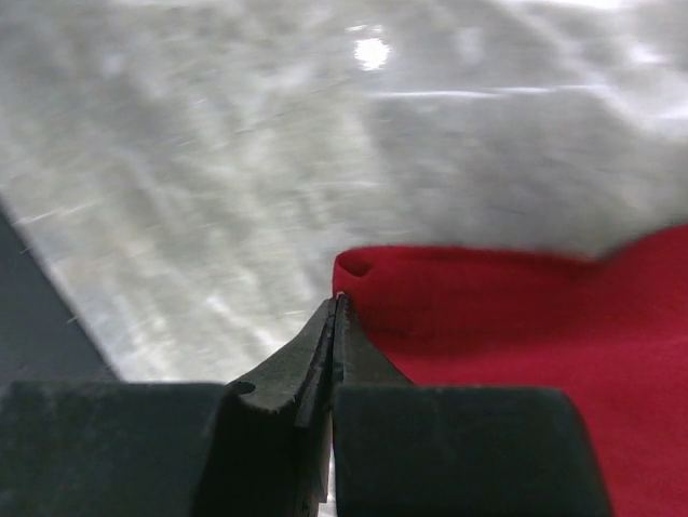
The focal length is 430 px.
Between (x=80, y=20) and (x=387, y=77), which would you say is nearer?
(x=387, y=77)

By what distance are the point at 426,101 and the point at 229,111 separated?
6.4cm

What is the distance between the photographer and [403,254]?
0.457ft

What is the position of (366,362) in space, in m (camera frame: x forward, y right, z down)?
(0.089, 0.005, 0.022)

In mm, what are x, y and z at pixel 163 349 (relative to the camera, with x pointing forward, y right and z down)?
(212, -89, 45)

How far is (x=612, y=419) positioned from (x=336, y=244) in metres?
0.11

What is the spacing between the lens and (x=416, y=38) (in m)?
0.11

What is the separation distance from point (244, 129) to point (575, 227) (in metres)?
0.11

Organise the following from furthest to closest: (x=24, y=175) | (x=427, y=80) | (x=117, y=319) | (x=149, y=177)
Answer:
(x=117, y=319), (x=24, y=175), (x=149, y=177), (x=427, y=80)

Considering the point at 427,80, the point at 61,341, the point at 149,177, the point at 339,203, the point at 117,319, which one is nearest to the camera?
the point at 427,80

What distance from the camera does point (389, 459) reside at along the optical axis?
30 mm

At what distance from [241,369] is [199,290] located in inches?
1.70

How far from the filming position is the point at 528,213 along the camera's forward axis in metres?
0.12

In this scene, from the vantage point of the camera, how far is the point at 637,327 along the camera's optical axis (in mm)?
118

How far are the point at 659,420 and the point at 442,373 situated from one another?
69mm

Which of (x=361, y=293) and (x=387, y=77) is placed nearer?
(x=387, y=77)

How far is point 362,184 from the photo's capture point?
0.442ft

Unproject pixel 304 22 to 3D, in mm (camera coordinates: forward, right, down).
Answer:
(118, -11, -66)

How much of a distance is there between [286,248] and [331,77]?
2.43 inches

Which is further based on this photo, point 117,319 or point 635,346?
point 117,319

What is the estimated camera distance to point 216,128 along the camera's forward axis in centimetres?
14.3

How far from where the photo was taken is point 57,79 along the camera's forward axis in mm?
157

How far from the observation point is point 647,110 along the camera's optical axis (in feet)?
0.33
